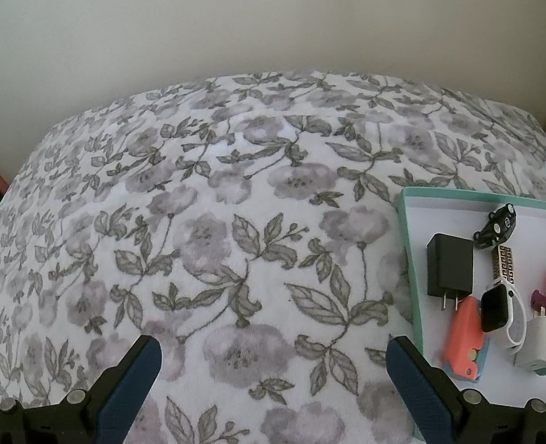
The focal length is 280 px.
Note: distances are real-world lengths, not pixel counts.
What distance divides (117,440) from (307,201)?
0.270 metres

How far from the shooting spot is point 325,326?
220 millimetres

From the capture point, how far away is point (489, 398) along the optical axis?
150mm

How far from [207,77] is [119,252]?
1.418 feet

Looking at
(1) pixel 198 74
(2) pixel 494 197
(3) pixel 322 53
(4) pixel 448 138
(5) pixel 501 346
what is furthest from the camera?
(1) pixel 198 74

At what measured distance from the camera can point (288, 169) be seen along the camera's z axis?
12.84 inches

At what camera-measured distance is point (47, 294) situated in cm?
28.1

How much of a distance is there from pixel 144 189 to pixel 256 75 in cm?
31.0

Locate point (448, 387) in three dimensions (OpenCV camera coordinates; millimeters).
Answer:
(54, 48, 60)

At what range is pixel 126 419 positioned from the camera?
0.066 meters

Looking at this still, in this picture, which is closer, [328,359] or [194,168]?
[328,359]

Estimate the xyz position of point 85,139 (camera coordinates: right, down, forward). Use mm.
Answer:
(-412, -198, 494)

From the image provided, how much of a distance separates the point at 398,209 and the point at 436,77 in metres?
0.388

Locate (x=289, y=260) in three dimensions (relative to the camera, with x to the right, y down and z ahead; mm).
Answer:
(16, 37, 259)

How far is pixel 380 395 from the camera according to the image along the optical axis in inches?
7.05

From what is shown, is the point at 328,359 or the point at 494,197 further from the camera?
the point at 494,197

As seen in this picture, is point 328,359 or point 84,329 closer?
point 328,359

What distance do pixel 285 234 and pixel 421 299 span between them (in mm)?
146

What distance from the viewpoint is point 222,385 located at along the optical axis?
7.95 inches

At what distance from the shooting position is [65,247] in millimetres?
321

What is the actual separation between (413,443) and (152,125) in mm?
570

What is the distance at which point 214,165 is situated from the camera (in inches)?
13.77

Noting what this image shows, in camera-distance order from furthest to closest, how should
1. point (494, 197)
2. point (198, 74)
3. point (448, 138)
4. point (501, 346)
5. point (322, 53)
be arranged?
point (198, 74) > point (322, 53) > point (448, 138) > point (494, 197) > point (501, 346)
